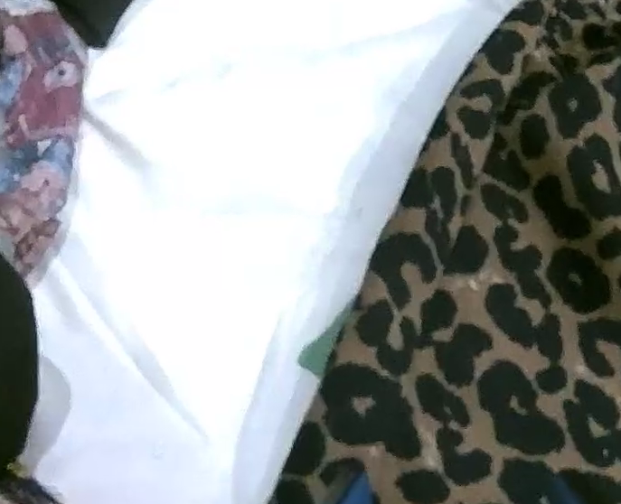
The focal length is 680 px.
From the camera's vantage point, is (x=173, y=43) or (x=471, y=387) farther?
(x=173, y=43)

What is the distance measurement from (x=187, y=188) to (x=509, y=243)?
4.62 inches

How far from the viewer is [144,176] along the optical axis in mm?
241

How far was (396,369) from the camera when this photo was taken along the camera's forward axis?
0.202m

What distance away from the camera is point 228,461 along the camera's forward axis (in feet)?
0.637

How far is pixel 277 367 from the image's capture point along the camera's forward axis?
0.694ft

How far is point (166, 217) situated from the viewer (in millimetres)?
236

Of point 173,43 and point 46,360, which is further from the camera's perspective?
point 173,43

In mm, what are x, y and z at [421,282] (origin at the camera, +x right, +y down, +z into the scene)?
(36, 10, 216)

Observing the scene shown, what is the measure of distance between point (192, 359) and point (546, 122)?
152 mm

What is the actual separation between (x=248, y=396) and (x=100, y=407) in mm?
48

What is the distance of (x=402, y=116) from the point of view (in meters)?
0.268

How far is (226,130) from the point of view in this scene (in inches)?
10.04

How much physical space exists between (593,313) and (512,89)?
10.1 centimetres

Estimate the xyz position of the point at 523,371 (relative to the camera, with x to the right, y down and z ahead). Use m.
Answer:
(0.069, 0.039, 0.206)

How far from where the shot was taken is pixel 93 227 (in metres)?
0.232

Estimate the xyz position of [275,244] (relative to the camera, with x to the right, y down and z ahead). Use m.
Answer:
(-0.012, -0.003, 0.234)

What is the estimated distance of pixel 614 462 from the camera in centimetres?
19.0

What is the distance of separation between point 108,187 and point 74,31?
2.59 inches

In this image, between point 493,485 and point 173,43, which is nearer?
point 493,485

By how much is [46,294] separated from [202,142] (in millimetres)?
81
